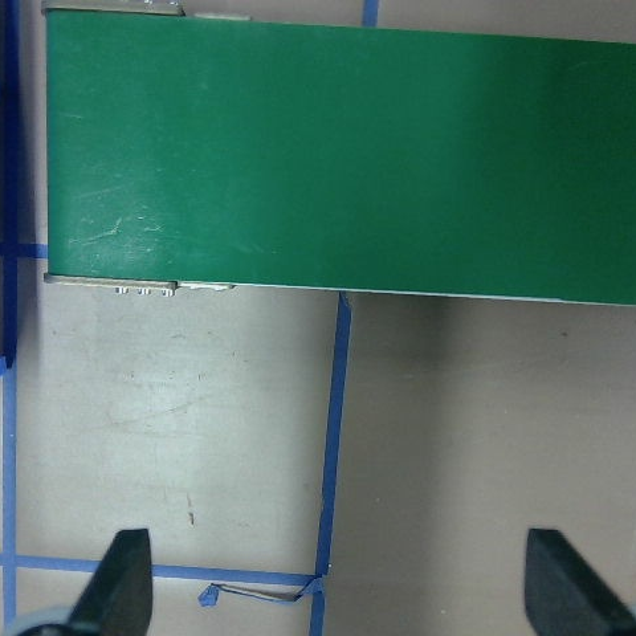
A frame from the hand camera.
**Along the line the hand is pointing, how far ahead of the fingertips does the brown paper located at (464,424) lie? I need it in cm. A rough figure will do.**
I'd say 29 centimetres.

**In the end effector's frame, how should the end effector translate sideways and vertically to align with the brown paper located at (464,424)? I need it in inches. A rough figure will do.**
It's 4 inches to the right and 2 inches down in the gripper's frame.

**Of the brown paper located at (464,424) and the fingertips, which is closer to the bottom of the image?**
The fingertips are nearer the bottom of the image than the brown paper located at (464,424).

